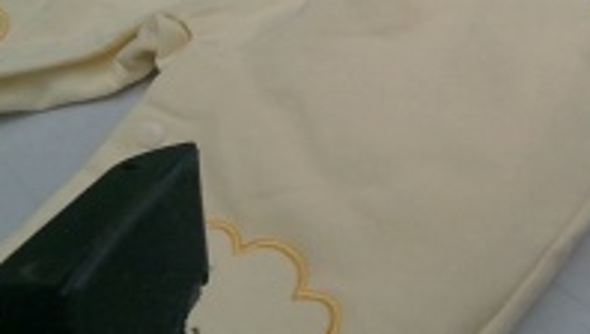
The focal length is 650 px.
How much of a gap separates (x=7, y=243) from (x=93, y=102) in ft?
0.23

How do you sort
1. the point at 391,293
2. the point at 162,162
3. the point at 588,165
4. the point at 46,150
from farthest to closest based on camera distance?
the point at 46,150, the point at 588,165, the point at 391,293, the point at 162,162

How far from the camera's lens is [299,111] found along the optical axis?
229 mm

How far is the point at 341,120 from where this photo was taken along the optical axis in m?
0.23

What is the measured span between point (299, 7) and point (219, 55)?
0.04 metres

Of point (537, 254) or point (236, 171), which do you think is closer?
point (537, 254)

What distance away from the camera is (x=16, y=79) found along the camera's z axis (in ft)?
0.88

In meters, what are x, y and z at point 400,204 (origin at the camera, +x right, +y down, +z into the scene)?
(0.033, 0.011, 0.200)

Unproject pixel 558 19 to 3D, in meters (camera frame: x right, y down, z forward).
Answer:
(0.107, -0.060, 0.247)

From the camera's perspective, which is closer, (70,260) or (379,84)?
(70,260)

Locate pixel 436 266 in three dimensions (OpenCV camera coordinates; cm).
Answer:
(4.1, 2.9, 18.4)

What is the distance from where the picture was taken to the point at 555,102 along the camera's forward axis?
22.2 centimetres

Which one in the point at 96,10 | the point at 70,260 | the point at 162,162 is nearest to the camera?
the point at 70,260

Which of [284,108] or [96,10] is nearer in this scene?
[284,108]

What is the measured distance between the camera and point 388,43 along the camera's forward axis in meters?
0.25

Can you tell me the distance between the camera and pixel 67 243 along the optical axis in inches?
3.03

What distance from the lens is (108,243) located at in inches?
2.99

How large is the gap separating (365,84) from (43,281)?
178 mm

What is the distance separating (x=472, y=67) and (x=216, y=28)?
104mm

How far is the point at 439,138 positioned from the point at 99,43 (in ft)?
0.48

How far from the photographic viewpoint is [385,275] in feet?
0.61

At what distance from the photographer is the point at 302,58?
24.6 centimetres

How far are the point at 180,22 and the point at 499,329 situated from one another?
0.17 m
